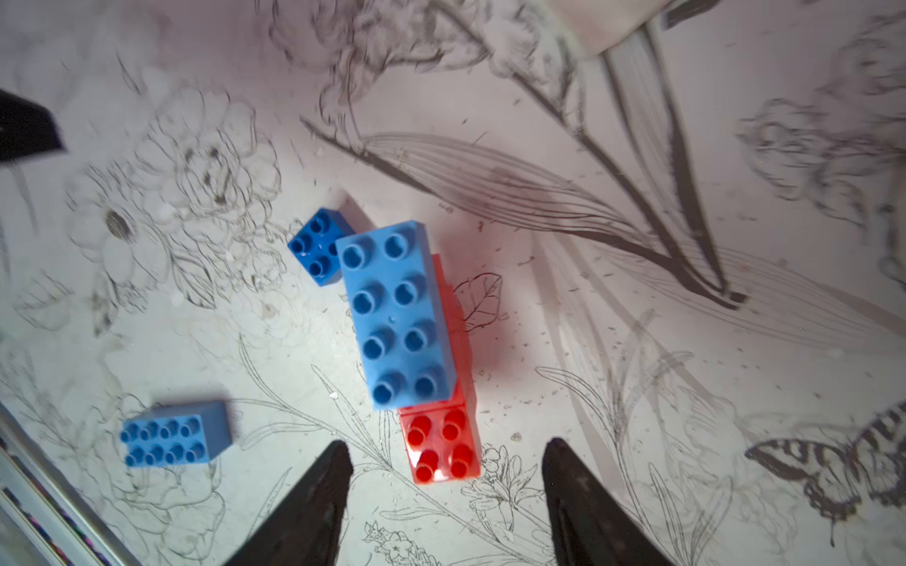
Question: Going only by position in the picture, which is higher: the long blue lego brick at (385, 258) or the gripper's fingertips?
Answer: the long blue lego brick at (385, 258)

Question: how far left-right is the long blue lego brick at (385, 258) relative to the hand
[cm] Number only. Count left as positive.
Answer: 2.3

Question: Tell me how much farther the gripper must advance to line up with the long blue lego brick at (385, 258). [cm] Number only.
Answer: 4.5

